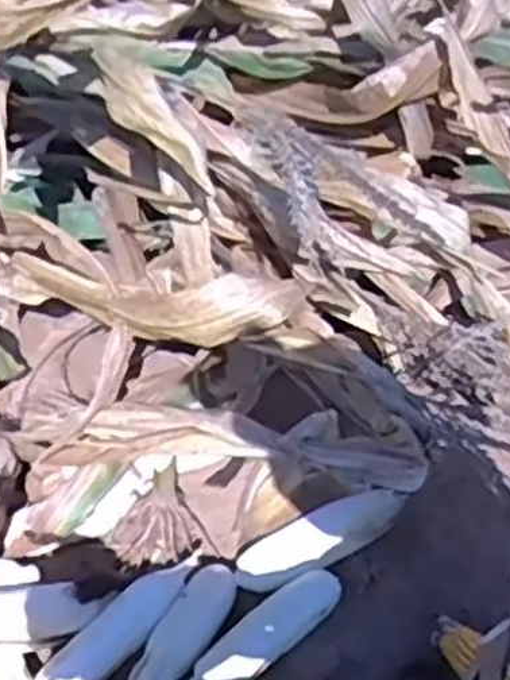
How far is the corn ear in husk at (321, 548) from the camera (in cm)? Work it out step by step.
Endpoints: (237, 582), (407, 497)
Real span: about 20.6 cm
Span in pixels = sqrt((407 - 237)^2 + (582 - 497)^2) = 190 px
Focal length: about 920 px
Distance = focal length * real span / span in pixels = 920 * 20.6 / 190 = 99.7 cm
